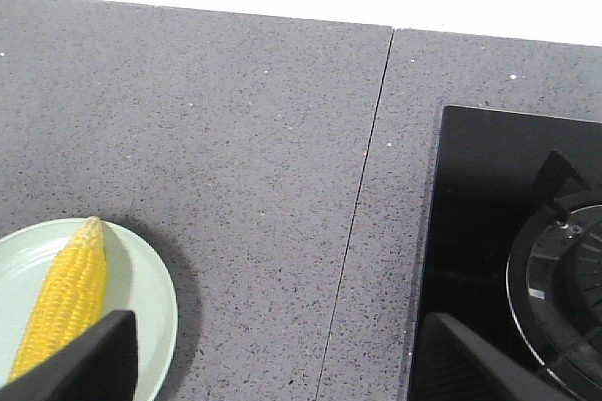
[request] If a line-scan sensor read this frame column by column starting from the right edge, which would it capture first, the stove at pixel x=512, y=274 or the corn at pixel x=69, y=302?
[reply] the stove
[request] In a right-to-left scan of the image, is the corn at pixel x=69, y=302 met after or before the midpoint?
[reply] after
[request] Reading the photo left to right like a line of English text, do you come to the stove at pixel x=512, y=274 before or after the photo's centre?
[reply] after
